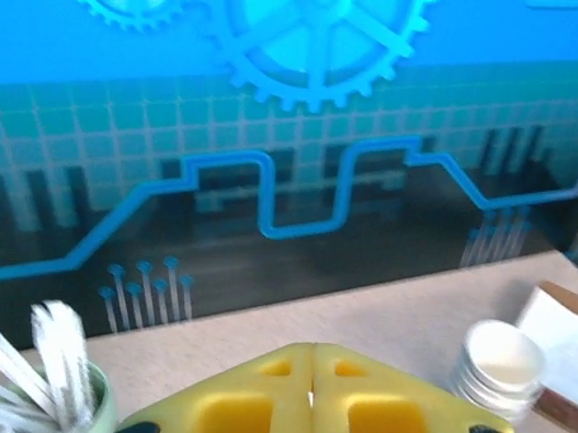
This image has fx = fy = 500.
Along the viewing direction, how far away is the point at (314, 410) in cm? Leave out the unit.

6.7

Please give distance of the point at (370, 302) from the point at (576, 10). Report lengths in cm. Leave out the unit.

53.4

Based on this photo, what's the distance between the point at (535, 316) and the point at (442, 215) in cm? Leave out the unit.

21.8

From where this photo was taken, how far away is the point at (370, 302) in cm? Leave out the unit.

84.2

